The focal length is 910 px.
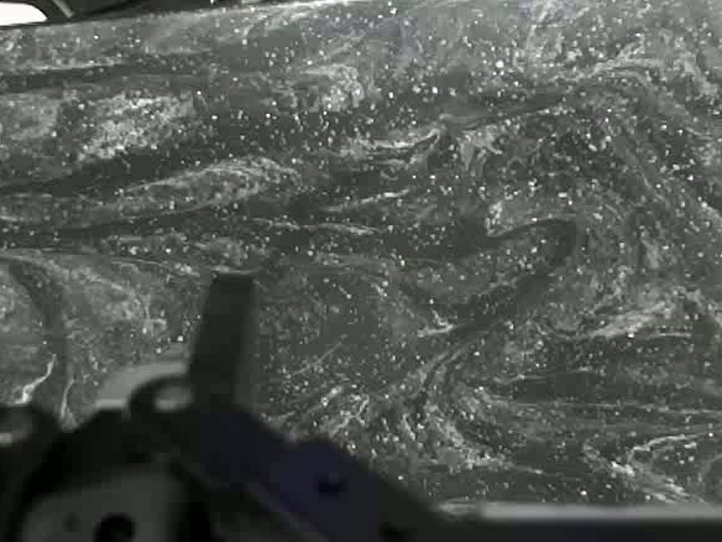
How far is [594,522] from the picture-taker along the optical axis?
99 millimetres

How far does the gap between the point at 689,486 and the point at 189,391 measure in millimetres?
392

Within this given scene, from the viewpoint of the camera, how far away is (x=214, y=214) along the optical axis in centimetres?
43.0

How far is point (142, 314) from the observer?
0.46 metres

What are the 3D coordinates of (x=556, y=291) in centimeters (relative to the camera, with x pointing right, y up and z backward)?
(9.0, -0.9, -42.4)

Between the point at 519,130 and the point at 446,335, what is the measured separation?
0.10 meters

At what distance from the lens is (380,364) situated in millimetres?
449

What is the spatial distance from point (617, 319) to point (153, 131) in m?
0.23

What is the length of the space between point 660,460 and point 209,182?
25.4 cm

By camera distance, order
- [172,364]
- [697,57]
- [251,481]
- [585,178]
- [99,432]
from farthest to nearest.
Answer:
[172,364] → [585,178] → [697,57] → [99,432] → [251,481]

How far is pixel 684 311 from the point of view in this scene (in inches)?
16.54

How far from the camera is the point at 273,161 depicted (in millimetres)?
417

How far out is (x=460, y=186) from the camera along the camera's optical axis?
1.347 feet

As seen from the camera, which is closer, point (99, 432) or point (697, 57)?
point (99, 432)

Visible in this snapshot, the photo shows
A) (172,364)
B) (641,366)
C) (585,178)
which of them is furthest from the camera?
(172,364)

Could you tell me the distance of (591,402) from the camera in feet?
1.45

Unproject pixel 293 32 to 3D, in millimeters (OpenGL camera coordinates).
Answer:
(-30, 105, -393)

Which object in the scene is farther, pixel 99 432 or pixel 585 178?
pixel 585 178

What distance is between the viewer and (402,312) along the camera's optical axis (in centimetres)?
43.7

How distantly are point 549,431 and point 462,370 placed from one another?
0.171ft

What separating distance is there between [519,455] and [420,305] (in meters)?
0.09

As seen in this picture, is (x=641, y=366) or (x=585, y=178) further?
(x=641, y=366)

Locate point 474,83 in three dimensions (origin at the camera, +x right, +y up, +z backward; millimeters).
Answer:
(49, 82, -393)
